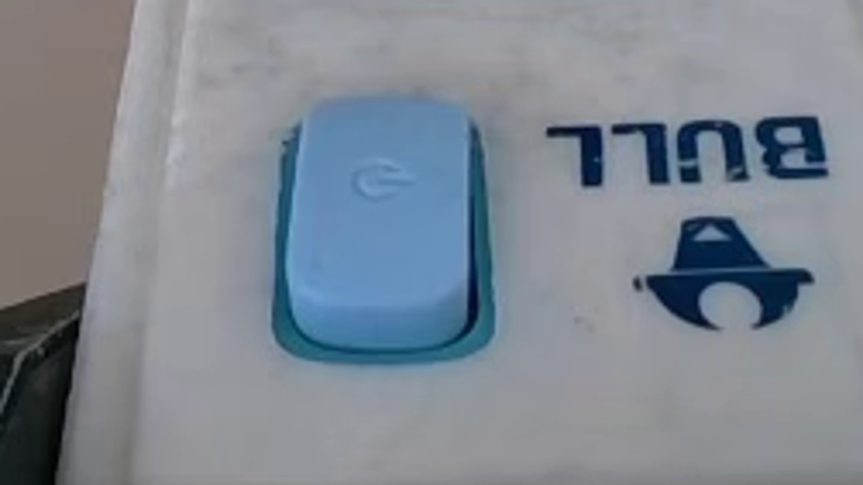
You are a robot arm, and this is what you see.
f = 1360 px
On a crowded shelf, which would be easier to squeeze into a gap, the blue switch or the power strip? the blue switch
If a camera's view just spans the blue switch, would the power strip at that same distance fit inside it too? no
